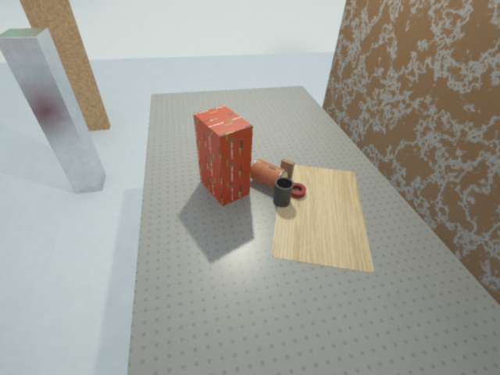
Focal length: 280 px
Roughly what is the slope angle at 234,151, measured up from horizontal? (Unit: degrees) 90°
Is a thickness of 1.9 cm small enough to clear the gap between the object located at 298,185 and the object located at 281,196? no
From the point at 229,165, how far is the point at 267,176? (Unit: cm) 16.7 cm
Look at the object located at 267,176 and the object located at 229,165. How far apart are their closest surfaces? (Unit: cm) 3.3 cm
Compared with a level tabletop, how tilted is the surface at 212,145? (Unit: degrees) 90°
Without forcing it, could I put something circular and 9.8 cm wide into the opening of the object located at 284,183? no
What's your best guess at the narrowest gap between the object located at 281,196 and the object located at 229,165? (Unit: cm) 7.9 cm
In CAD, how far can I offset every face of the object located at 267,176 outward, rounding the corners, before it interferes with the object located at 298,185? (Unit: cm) 2.0 cm
